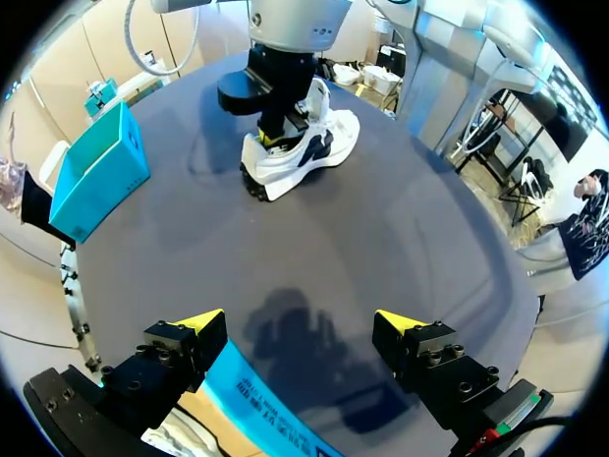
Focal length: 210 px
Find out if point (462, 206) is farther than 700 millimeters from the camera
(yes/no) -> No
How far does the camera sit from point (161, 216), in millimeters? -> Approximately 360 millimeters.
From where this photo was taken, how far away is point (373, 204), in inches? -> The camera is 15.1 inches from point (373, 204).
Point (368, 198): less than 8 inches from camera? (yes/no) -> No
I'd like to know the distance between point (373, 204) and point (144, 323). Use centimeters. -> About 49.3 centimeters.
